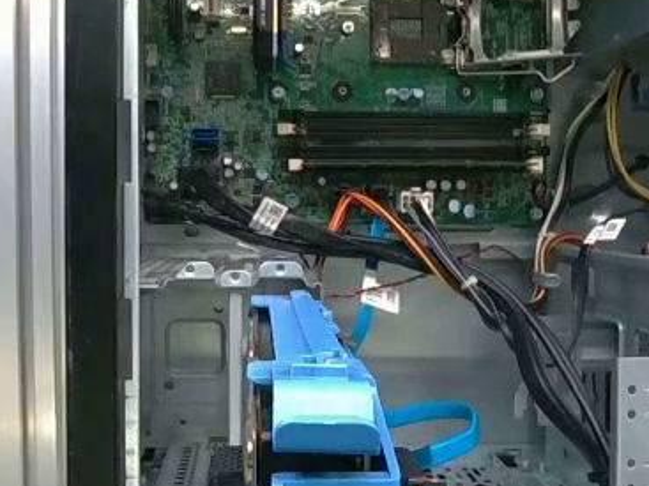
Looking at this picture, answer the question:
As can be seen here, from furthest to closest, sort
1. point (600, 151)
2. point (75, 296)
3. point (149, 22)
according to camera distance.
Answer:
point (600, 151) > point (149, 22) > point (75, 296)

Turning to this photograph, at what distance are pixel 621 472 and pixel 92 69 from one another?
262mm

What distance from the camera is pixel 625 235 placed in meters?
0.438

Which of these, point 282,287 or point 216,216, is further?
point 216,216

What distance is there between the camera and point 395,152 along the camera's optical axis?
414 mm

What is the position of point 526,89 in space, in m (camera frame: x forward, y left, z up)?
(0.432, -0.121, 0.094)

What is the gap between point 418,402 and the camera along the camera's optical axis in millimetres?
456

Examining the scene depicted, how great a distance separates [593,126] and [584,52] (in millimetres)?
58

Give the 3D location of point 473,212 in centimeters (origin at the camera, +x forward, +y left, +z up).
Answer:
(42.7, -8.7, 1.8)

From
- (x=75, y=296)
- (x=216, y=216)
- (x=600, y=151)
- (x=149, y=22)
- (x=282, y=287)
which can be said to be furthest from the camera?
(x=600, y=151)

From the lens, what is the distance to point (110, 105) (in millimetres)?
255

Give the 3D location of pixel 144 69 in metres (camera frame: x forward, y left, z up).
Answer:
(0.406, 0.108, 0.103)

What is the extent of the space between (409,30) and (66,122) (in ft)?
0.786

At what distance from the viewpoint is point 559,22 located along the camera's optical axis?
40.7 cm

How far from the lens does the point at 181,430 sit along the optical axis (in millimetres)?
437

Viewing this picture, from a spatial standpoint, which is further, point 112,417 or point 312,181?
point 312,181

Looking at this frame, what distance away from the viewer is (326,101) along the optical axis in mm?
420

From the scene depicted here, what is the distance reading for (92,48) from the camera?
0.828 feet

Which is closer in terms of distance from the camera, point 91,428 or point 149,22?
point 91,428

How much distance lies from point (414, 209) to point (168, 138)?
0.149m

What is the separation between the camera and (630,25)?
0.354 metres

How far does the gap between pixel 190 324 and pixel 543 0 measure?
0.947 feet
